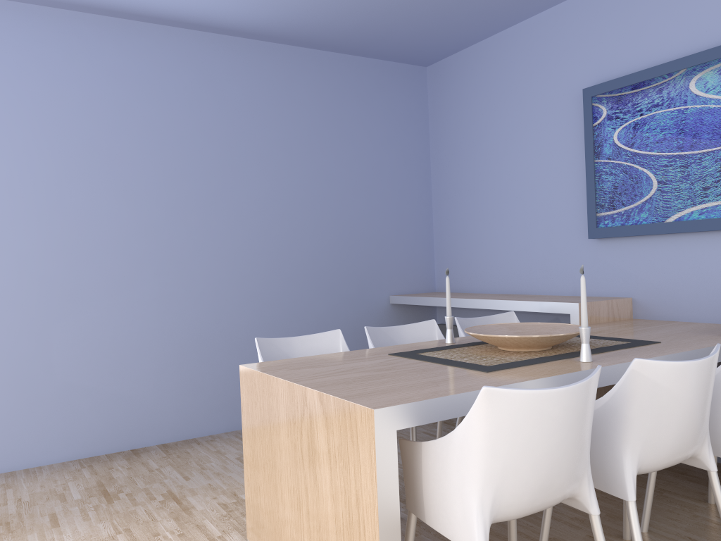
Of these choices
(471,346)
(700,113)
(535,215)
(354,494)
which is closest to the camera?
(354,494)

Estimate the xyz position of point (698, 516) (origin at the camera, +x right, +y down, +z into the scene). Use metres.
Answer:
(1.39, 1.02, 2.58)

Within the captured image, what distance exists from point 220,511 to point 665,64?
317 cm

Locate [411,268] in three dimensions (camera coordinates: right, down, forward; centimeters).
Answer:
(41, -2, 504)

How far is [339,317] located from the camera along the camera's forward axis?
4687 millimetres

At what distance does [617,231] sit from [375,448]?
2518mm

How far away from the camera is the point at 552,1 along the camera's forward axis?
3926 mm

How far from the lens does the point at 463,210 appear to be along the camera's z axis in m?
4.83

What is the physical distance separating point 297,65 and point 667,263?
282 centimetres

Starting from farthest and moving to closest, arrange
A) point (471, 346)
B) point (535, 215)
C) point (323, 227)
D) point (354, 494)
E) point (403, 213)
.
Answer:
point (403, 213)
point (323, 227)
point (535, 215)
point (471, 346)
point (354, 494)

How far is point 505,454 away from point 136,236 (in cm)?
305

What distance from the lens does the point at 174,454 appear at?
12.4 feet

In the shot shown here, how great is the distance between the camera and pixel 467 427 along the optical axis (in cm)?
157

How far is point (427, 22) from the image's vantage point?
4188mm

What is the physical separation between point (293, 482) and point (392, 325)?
2900 millimetres

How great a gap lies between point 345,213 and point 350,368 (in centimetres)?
256

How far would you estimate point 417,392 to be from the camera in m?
1.84

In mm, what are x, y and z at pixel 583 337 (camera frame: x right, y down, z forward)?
(795, 237, 2228)

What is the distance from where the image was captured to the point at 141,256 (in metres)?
3.95

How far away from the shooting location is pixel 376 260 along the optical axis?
16.0ft

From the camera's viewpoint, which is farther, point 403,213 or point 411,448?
point 403,213

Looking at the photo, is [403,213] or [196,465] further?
[403,213]

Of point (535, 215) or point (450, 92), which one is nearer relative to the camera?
point (535, 215)
